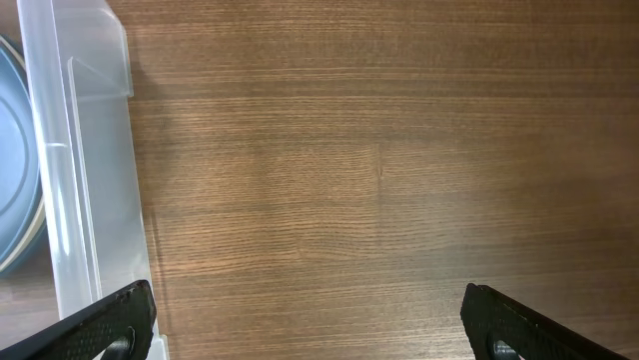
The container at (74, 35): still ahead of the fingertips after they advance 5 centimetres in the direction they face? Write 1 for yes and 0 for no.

1

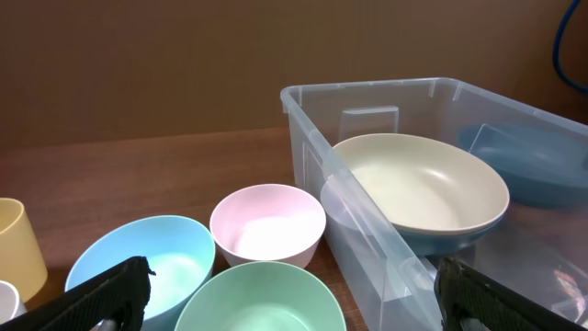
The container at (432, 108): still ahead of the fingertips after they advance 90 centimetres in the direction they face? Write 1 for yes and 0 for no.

0

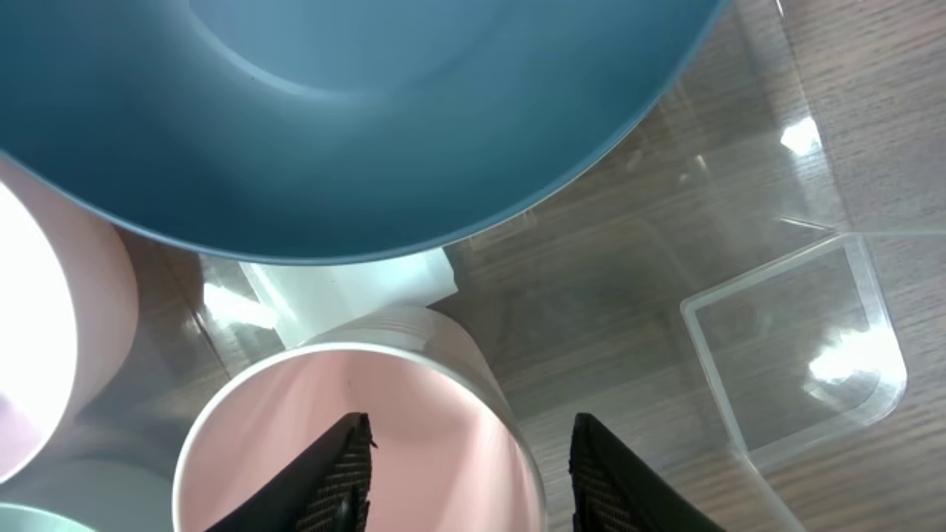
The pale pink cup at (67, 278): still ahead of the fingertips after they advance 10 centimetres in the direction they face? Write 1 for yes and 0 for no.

0

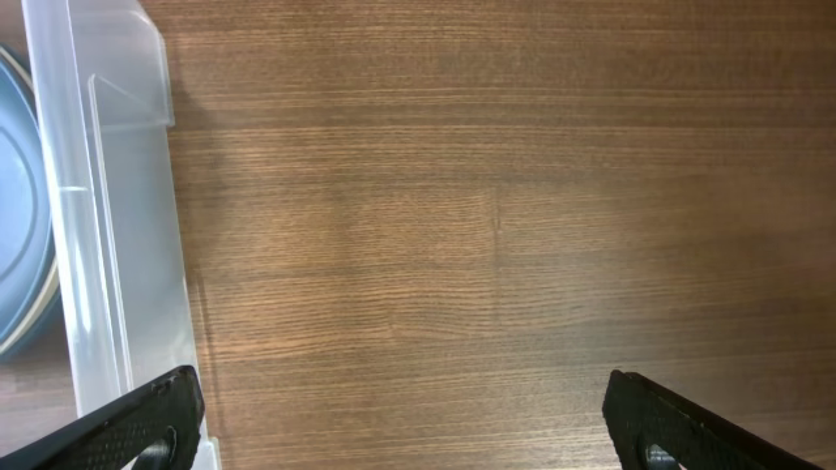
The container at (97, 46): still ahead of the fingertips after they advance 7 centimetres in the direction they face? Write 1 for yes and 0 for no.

1

